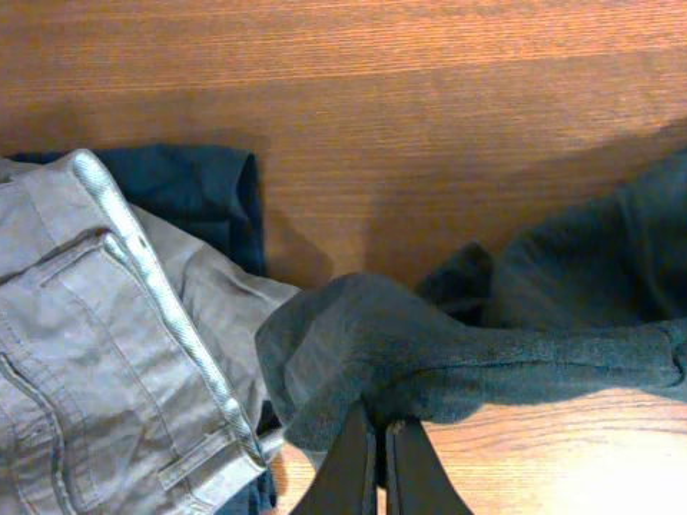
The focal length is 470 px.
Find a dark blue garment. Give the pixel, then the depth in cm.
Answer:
(201, 188), 33.9 cm

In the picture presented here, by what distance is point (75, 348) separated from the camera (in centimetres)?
30.6

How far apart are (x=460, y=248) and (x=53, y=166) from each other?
0.865ft

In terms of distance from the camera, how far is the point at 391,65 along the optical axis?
13.08 inches

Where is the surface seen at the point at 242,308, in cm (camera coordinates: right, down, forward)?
(-6.5, 3.3, 31.0)

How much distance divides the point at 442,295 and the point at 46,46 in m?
0.36

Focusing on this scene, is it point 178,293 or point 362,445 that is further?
point 178,293

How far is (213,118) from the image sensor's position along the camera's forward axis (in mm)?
355

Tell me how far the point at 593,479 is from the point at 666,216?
0.613 feet

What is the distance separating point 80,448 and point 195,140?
0.716 ft

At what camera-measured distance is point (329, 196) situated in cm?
33.9

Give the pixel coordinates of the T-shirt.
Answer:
[614,329]

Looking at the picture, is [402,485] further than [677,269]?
No

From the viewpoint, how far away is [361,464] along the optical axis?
6.7cm

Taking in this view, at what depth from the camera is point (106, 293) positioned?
0.990ft

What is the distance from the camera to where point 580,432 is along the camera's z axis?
0.31 m

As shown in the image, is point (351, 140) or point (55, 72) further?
point (55, 72)

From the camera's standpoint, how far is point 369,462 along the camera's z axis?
69 millimetres

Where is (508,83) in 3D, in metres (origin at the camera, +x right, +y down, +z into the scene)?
(0.117, -0.123, 0.318)
